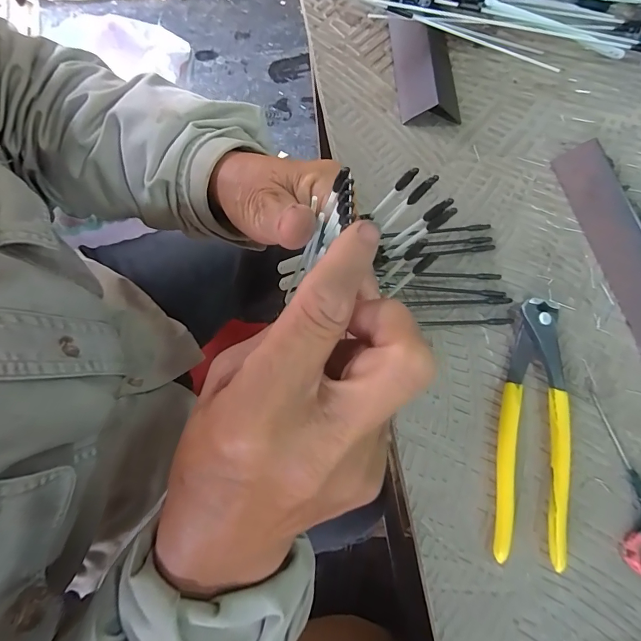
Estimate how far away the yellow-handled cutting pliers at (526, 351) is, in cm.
27.1
